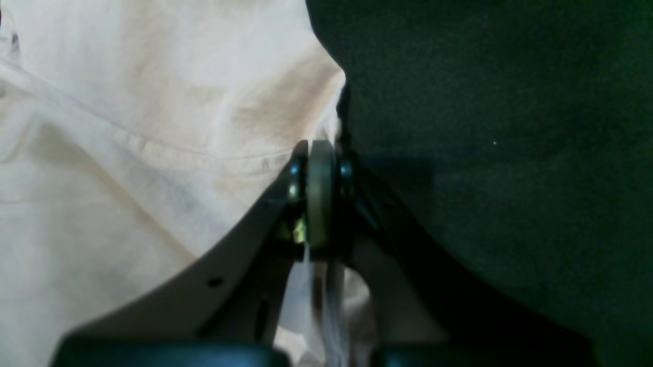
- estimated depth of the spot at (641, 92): 12.1 cm
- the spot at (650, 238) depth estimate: 13.1 cm
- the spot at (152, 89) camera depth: 13.7 cm
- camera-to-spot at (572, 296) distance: 14.0 cm
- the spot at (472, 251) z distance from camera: 14.2 cm
